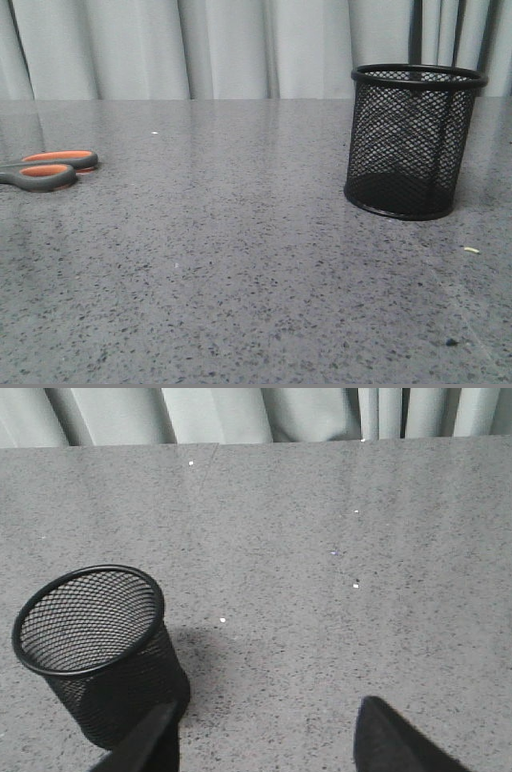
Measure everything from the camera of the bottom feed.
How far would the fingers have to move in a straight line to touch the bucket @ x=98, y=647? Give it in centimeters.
26.4
